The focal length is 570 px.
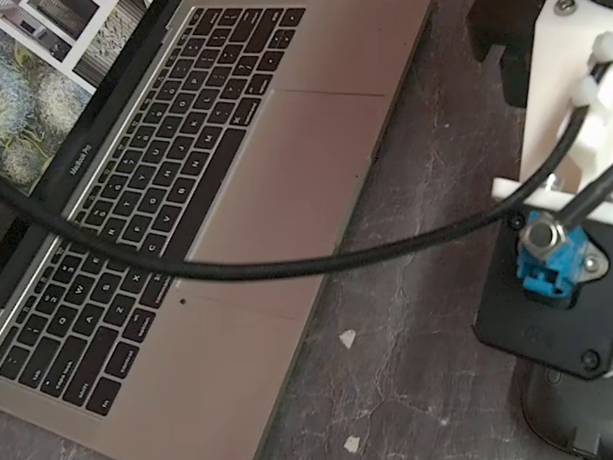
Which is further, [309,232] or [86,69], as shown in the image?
[86,69]

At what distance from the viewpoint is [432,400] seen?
0.251 metres

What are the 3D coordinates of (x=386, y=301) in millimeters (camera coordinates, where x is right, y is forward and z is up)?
(42, 285, -34)

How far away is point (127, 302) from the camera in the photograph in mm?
353

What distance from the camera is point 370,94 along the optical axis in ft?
1.136

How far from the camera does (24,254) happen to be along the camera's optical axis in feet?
1.346

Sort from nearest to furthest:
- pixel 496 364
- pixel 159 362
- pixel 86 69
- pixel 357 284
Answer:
1. pixel 496 364
2. pixel 357 284
3. pixel 159 362
4. pixel 86 69

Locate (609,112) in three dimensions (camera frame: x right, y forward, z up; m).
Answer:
(0.066, 0.115, 0.024)

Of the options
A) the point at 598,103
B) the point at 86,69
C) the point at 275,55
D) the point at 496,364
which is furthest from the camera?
the point at 86,69

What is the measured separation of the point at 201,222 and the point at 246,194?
0.031 meters

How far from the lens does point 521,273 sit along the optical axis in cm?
11.3

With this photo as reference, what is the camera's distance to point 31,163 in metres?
0.417

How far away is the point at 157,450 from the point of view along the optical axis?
29.5cm

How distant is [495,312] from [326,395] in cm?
16.7

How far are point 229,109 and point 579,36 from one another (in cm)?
28.3

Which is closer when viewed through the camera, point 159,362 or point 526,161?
point 526,161

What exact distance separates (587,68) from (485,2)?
0.044 meters

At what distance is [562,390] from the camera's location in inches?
7.79

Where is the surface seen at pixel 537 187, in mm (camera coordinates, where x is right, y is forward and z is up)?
(50, 116, 8)

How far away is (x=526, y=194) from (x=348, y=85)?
253 millimetres

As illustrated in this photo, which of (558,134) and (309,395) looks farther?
(309,395)

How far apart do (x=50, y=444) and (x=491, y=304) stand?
0.293m

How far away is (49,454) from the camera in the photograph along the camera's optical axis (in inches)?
13.23
